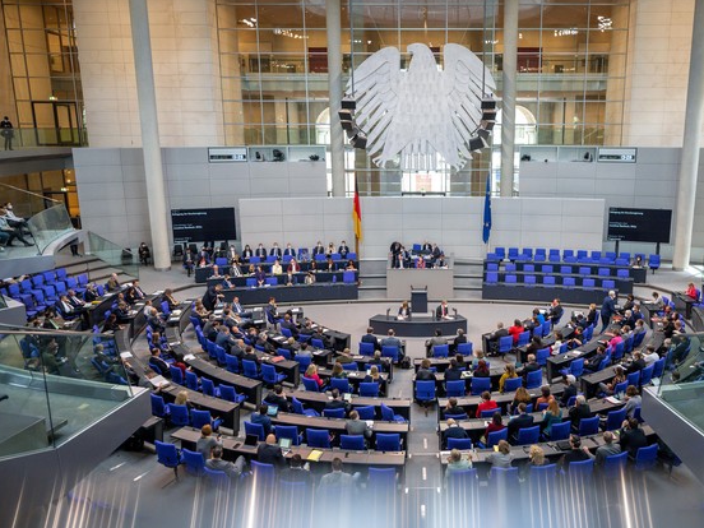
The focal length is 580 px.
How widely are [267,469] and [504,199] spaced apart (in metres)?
15.0

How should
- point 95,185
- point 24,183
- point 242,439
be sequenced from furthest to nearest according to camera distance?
point 24,183
point 95,185
point 242,439

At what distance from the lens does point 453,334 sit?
15.3 m

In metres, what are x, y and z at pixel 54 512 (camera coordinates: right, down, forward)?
(-3.18, 2.69, 6.81)

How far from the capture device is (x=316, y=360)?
13.3 m

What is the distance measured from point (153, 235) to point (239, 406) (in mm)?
12674

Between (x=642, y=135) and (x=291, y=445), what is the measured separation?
757 inches

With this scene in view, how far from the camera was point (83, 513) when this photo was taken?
7.96 m

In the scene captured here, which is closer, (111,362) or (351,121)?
(111,362)

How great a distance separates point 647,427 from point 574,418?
1.13 meters

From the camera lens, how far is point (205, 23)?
2311 cm

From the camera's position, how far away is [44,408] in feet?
21.6

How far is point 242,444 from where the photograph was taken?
9338 millimetres

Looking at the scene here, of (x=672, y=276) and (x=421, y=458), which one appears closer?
(x=421, y=458)

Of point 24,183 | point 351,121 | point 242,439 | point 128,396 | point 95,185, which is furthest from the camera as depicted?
point 24,183

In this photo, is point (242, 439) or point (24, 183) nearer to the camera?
point (242, 439)

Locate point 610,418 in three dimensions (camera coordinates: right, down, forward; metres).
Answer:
(4.27, 2.57, 9.05)

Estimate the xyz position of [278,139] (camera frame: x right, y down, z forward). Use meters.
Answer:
(-2.95, -5.20, 24.65)

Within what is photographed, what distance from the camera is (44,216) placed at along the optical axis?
16933 mm

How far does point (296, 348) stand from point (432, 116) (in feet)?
25.4

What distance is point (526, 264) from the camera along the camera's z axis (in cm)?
1855

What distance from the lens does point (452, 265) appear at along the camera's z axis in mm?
18887

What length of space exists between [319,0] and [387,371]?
17.0 m
